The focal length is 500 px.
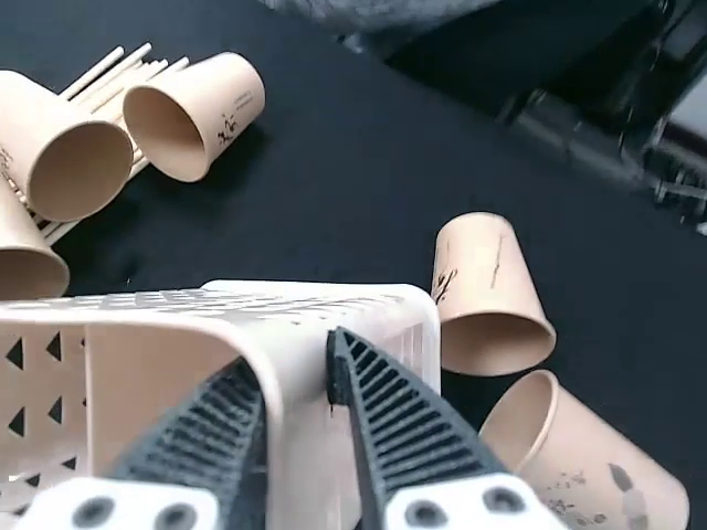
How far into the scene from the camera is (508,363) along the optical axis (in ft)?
1.066

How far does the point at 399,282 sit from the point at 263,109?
194 mm

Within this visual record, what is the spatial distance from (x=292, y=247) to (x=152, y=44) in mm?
252

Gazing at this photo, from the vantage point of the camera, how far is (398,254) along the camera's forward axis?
36.1 cm

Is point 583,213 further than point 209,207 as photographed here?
Yes

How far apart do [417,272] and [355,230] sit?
5.5 centimetres

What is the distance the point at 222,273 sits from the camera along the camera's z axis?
1.105 feet

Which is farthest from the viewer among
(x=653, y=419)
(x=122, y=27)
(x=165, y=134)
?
(x=122, y=27)

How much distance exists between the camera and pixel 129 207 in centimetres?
36.0

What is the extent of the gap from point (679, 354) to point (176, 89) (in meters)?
0.398

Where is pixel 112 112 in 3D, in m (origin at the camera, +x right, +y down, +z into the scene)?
(-0.189, -0.117, 0.404)

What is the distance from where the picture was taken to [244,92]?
1.334ft

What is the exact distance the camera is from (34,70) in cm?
42.0

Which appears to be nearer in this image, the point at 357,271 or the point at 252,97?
the point at 357,271

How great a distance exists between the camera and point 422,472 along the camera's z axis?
0.084 meters

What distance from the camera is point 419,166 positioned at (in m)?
0.409

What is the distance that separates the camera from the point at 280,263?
0.345 meters

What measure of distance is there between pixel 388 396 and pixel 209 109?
32.8 cm

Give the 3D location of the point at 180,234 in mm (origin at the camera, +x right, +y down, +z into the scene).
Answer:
(-116, -16, 349)

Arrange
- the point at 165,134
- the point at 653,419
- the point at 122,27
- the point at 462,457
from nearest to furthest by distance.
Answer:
the point at 462,457 < the point at 653,419 < the point at 165,134 < the point at 122,27

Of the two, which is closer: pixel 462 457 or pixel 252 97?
pixel 462 457

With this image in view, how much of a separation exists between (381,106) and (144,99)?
19.4cm

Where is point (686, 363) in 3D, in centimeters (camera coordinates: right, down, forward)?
(22.9, 7.2, 34.1)
